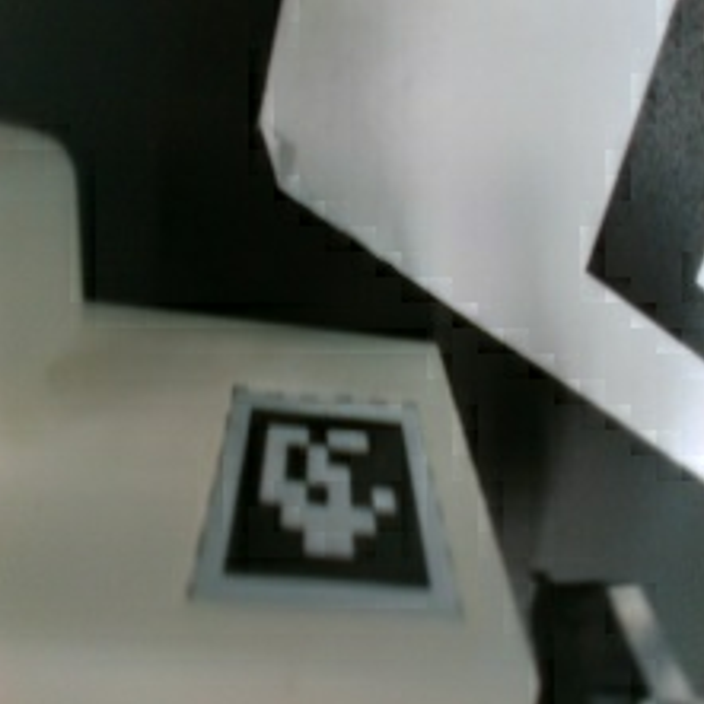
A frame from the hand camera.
camera to pixel (x=476, y=613) distance pls
Give it in cm. A rough figure will do.
5
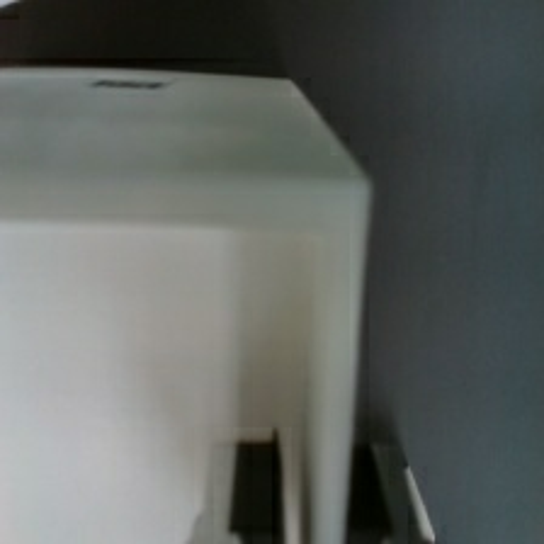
camera to pixel (x=511, y=42) distance pls
Give it in cm. A rough figure will do.
17
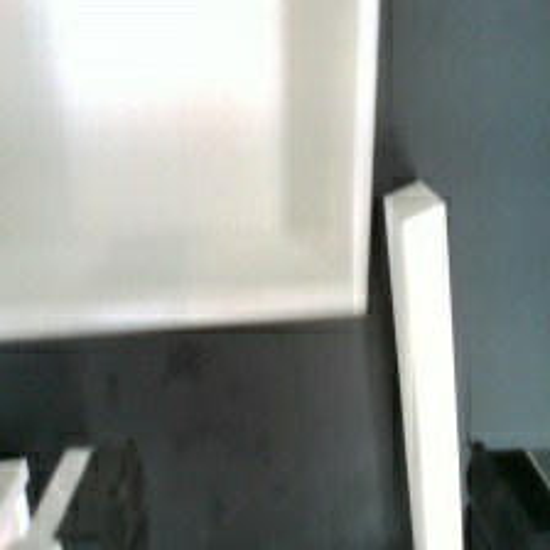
camera to pixel (x=254, y=212) distance pls
Give it in cm. A rough figure will do.
21
